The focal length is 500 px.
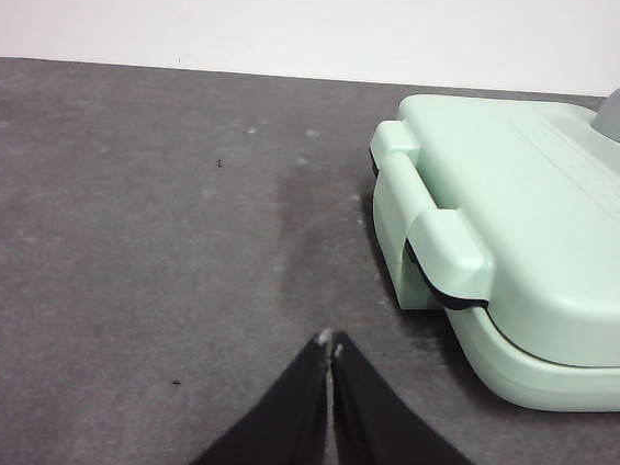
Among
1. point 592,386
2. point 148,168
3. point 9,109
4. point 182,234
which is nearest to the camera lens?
point 592,386

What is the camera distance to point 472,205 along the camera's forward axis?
255 millimetres

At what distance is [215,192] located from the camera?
1.357 feet

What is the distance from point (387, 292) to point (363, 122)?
29.7cm

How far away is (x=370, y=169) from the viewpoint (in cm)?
46.9

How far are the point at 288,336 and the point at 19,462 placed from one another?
13.6 cm

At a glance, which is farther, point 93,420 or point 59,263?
point 59,263

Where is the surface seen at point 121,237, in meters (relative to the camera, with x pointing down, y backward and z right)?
(0.003, -0.351, -0.130)

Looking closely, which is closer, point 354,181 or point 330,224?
point 330,224

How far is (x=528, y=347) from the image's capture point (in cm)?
20.9

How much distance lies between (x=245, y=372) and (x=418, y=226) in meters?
0.119

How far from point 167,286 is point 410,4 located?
0.526 m

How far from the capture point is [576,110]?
38.6 cm

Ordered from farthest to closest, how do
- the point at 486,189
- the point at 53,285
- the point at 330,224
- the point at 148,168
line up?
the point at 148,168 > the point at 330,224 > the point at 53,285 > the point at 486,189

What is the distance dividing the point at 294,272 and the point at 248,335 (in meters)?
0.063

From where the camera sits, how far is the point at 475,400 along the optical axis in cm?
25.6

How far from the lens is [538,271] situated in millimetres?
210

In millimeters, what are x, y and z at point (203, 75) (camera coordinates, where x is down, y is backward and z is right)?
(-208, -665, -140)

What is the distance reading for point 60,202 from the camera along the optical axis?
1.257 ft

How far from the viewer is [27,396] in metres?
0.243

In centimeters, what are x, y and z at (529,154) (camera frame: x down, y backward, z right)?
(-4.9, -30.6, 13.7)

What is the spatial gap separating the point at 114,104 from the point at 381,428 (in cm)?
55.2

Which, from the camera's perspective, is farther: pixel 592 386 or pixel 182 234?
pixel 182 234
